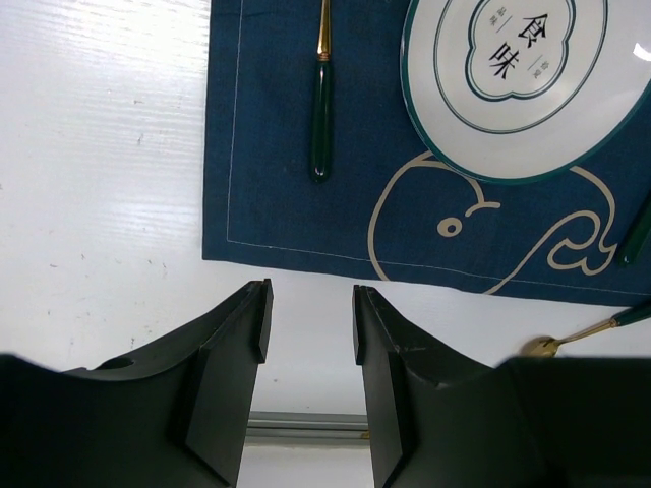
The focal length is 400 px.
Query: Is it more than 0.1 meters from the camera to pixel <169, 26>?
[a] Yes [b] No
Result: [a] Yes
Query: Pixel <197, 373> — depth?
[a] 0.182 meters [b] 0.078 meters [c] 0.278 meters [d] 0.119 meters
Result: [b] 0.078 meters
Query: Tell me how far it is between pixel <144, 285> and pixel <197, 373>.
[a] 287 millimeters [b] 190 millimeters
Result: [a] 287 millimeters
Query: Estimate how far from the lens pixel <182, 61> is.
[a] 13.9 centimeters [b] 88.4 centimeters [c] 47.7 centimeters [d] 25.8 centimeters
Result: [d] 25.8 centimeters
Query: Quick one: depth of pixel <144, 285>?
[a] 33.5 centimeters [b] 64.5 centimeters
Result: [a] 33.5 centimeters
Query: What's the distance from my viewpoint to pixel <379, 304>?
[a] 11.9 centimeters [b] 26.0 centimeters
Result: [a] 11.9 centimeters
